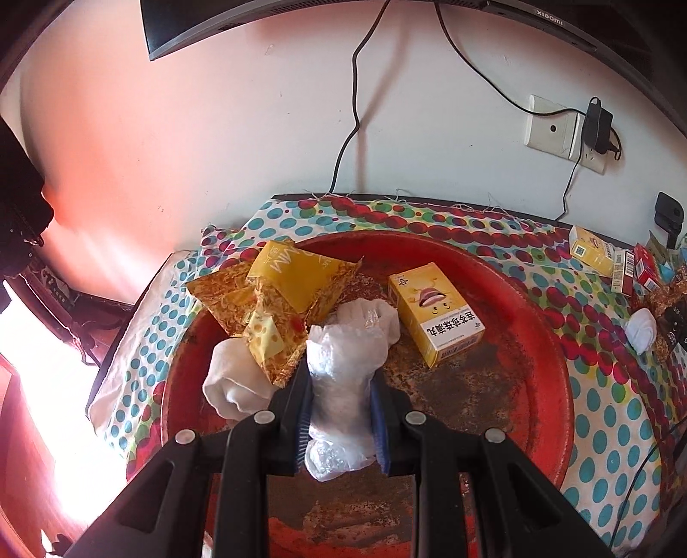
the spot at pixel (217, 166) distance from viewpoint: 0.408 m.
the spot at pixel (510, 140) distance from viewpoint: 0.272 m.
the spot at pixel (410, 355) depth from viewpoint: 0.216 m.
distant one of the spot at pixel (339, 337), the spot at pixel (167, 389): The spot at pixel (167, 389).
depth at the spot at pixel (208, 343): 0.213 m.
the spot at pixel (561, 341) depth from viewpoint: 0.196 m.
